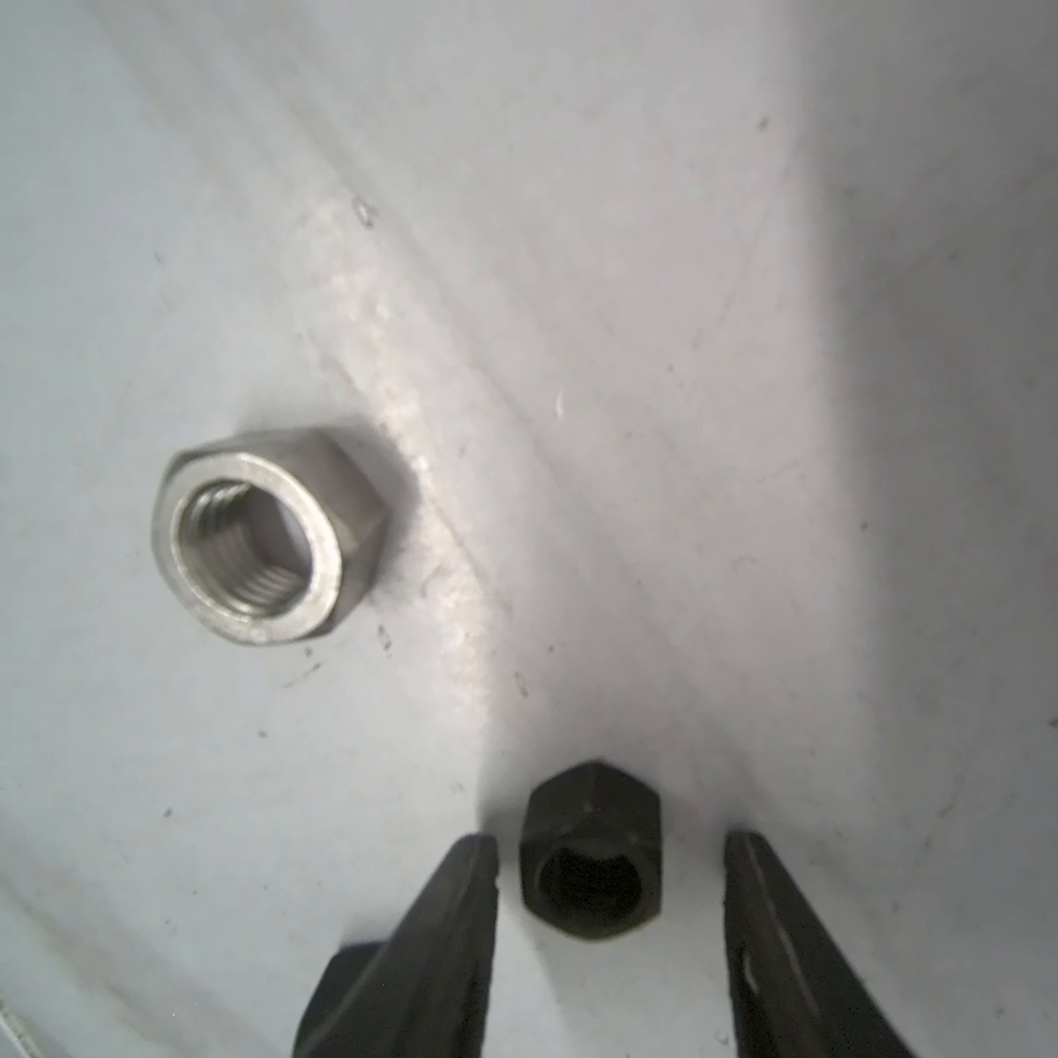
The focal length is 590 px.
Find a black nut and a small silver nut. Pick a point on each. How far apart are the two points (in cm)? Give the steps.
Black nut: at (594, 813), depth ≈ 8.2 cm
Small silver nut: at (283, 538), depth ≈ 8.3 cm
Gap in the image plane ≈ 5.6 cm
Depth gap = 8.3 − 8.2 = 0.1 cm
Straight-line distance = √(gap in the image plane² + depth gap²) = √(5.6² + 0.1²) = 5.6 cm
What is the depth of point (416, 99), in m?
0.067
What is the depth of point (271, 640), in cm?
7.5
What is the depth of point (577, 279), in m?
0.071
